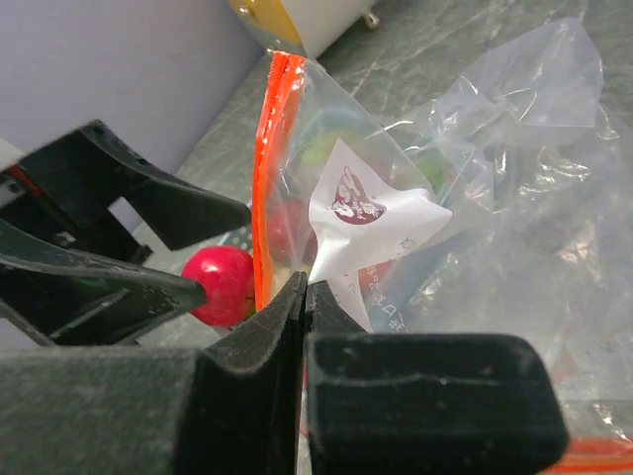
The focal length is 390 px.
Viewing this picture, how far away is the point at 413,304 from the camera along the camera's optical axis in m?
0.39

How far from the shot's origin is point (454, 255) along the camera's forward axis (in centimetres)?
39.6

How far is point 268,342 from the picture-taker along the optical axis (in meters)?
0.08

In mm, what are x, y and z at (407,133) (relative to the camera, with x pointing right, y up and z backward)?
(112, 136, -519)

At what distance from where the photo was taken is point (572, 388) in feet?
1.04

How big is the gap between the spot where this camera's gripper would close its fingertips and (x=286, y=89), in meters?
0.07

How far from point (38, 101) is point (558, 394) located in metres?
0.74

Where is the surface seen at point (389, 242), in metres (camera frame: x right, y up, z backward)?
(0.026, -0.003, -0.155)

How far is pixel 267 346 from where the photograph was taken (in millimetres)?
79

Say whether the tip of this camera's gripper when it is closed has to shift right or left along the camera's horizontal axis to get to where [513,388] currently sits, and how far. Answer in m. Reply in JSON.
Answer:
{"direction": "right", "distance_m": 0.019}

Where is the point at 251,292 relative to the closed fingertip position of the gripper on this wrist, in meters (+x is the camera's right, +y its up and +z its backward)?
(-0.067, -0.039, -0.229)

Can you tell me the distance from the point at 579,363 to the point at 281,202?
31.0cm

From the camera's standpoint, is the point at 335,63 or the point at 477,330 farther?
the point at 335,63

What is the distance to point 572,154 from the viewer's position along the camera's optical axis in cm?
40.6

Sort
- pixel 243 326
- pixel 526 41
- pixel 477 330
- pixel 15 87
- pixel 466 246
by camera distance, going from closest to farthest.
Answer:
pixel 243 326 < pixel 477 330 < pixel 466 246 < pixel 526 41 < pixel 15 87

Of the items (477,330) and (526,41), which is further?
(526,41)

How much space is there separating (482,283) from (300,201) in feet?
0.94

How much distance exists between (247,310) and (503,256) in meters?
0.26

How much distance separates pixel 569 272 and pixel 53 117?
0.72 meters

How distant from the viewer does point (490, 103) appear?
479 mm

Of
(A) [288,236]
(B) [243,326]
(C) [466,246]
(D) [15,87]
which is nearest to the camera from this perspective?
(B) [243,326]

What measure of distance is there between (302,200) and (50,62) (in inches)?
24.31

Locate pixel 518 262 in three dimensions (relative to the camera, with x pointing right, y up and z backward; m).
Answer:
(0.192, -0.028, -0.381)

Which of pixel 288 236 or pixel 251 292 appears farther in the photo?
pixel 251 292

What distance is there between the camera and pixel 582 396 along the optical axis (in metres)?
0.31

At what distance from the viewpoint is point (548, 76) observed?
1.522 feet

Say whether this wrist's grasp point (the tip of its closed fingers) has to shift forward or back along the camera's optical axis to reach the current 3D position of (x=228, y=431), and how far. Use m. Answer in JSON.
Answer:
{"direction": "back", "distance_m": 0.112}
